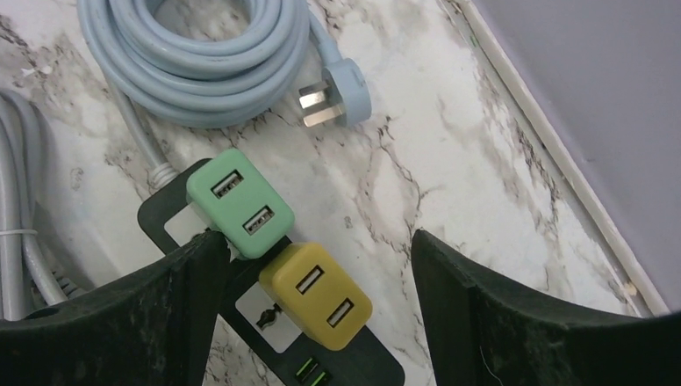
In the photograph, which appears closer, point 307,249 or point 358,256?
point 307,249

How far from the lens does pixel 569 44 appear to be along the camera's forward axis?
232 millimetres

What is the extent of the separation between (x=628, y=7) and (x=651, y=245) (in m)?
0.168

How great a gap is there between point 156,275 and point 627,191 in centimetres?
29.4

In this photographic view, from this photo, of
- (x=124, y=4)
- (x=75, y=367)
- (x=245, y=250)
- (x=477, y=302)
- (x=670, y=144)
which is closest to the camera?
(x=75, y=367)

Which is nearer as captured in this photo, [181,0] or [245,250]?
[245,250]

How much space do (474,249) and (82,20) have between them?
0.250m

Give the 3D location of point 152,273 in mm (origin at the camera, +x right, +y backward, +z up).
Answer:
(-50, -99, -21)

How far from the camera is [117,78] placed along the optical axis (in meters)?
0.172

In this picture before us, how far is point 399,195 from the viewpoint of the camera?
241 millimetres

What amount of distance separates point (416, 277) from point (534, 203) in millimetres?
163

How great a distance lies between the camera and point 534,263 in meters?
0.261

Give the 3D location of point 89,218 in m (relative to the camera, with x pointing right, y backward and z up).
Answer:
(-0.135, -0.200, -0.014)

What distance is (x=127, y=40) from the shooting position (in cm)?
17.0

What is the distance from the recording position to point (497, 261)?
255 mm

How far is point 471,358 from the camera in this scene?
0.086 m

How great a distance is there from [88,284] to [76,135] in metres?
0.080

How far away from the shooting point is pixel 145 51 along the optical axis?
167 millimetres

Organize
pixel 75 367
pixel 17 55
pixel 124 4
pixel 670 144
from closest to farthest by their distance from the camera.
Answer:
pixel 75 367, pixel 124 4, pixel 17 55, pixel 670 144

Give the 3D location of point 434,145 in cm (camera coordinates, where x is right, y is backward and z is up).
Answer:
(6.1, -24.9, 3.1)

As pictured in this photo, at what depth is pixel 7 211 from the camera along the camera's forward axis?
0.162 metres

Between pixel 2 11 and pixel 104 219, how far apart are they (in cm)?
12.2

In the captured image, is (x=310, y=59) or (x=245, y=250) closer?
(x=245, y=250)
